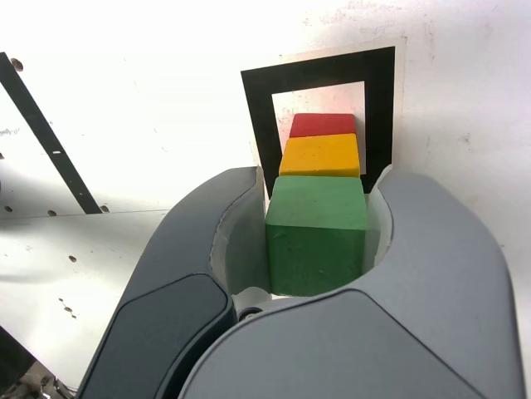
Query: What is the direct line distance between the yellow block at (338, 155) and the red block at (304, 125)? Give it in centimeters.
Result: 5.1
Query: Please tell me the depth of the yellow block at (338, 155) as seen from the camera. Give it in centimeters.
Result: 16.8
